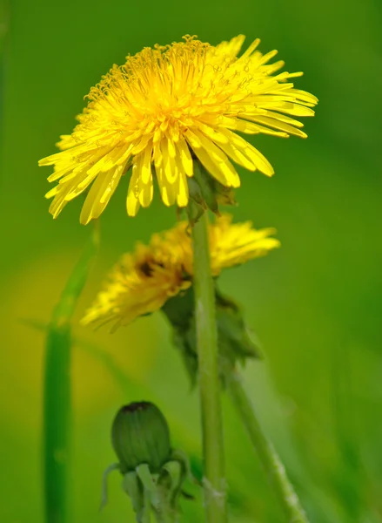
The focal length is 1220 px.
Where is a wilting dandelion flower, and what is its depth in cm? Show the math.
Position in the image: (175, 124)
Edge pixels: (50, 176), (300, 74)
Apparent span = √((300 − 50)² + (176 − 74)²) = 270 px
Actual span ≈ 4.4 cm
Distance = focal length × actual span ÷ apparent span = 1220 × 4.4 ÷ 270 = 19.9 cm
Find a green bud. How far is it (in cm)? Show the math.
Position in the image: (141, 437)
Edge pixels: (136, 402), (152, 472)
Apparent span = √((152 − 136)² + (472 − 402)²) = 72 px
Actual span ≈ 1.2 cm
Distance = focal length × actual span ÷ apparent span = 1220 × 1.2 ÷ 72 = 20.3 cm
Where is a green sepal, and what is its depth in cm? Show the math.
Position in the image: (226, 332)
Edge pixels: (162, 308), (258, 356)
Apparent span = √((258 − 162)² + (356 − 308)²) = 107 px
Actual span ≈ 1.9 cm
Distance = focal length × actual span ÷ apparent span = 1220 × 1.9 ÷ 107 = 21.7 cm
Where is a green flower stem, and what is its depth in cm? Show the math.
Position in the image: (208, 377)
Edge pixels: (200, 218), (216, 521)
Apparent span = √((216 − 200)² + (521 − 218)²) = 303 px
Actual span ≈ 4.8 cm
Distance = focal length × actual span ÷ apparent span = 1220 × 4.8 ÷ 303 = 19.3 cm
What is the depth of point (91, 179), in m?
0.194
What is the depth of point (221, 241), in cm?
22.8
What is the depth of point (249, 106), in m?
0.196
